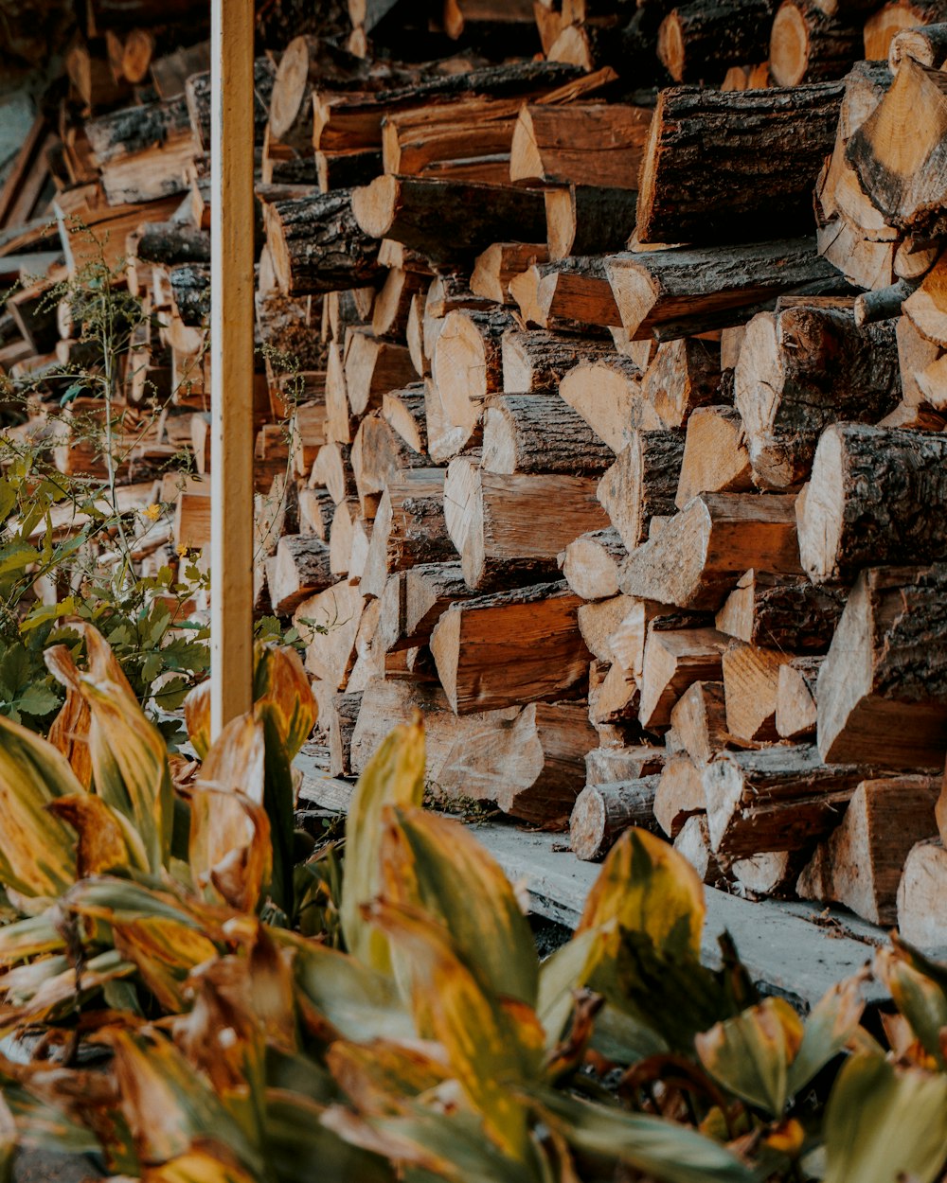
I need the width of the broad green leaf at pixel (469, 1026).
0.08 meters

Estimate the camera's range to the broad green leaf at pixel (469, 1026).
1.61 meters

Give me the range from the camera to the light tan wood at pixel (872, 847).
2.41 meters

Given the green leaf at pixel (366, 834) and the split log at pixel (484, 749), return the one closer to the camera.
the green leaf

